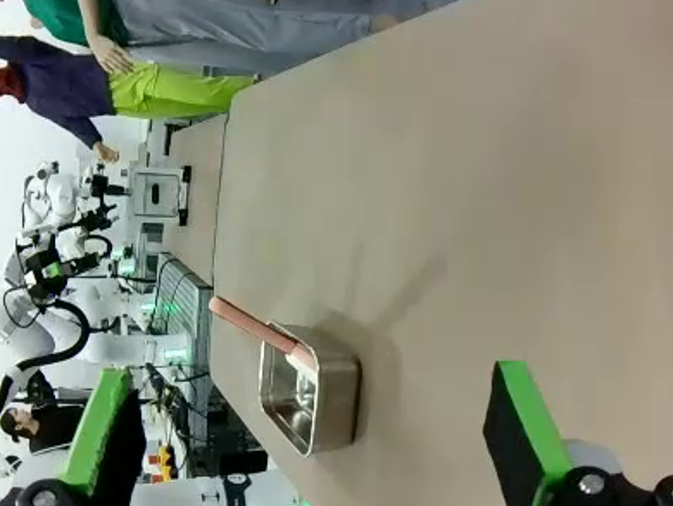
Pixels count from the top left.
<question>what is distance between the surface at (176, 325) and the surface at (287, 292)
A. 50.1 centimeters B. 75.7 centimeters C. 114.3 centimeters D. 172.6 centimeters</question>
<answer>D</answer>
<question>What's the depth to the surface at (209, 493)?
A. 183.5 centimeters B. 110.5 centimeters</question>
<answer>B</answer>
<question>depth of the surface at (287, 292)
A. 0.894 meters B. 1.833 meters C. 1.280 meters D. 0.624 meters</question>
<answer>A</answer>
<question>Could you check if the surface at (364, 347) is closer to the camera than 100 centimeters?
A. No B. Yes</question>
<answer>B</answer>
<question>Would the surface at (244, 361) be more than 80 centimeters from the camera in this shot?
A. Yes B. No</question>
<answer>A</answer>
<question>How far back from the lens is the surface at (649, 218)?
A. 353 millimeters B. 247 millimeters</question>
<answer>A</answer>
